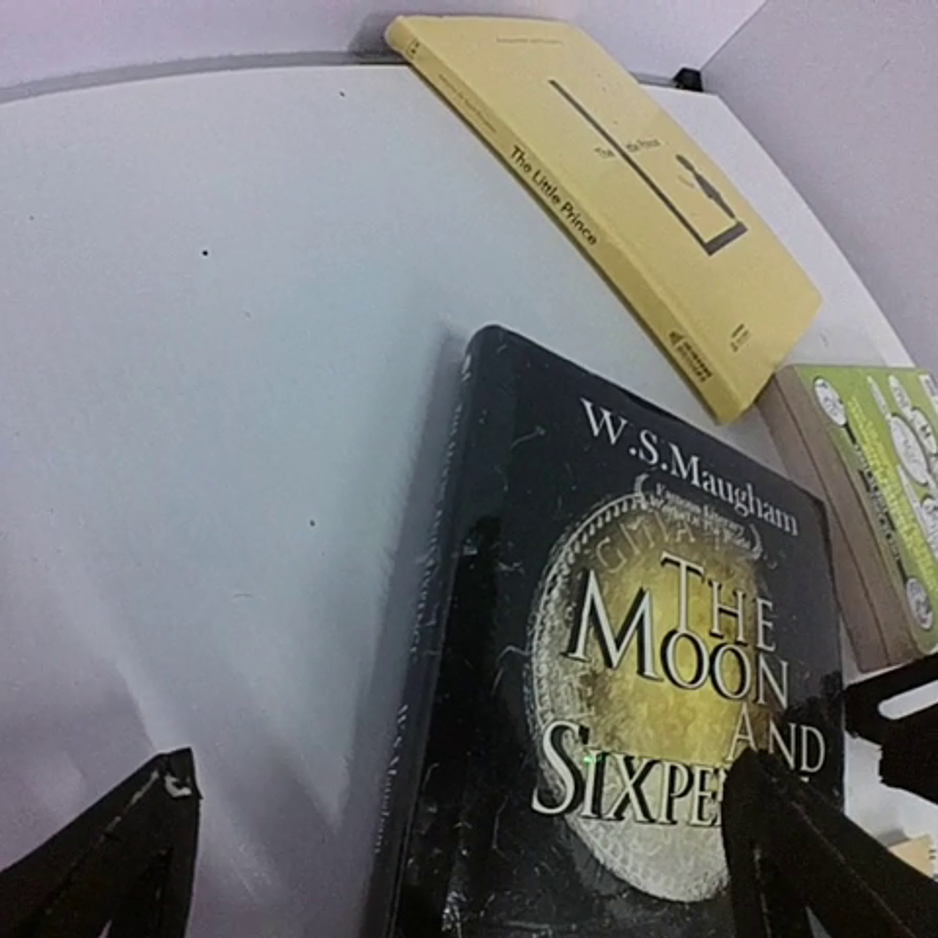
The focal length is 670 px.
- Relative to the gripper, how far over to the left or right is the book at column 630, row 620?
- Should be 4.2 cm to the right.
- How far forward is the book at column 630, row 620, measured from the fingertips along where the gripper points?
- 6.5 cm more.
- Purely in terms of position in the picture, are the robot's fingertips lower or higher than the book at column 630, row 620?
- The robot's fingertips are lower in the picture.
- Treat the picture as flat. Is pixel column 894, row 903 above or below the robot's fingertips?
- In the picture, pixel column 894, row 903 is below the robot's fingertips.
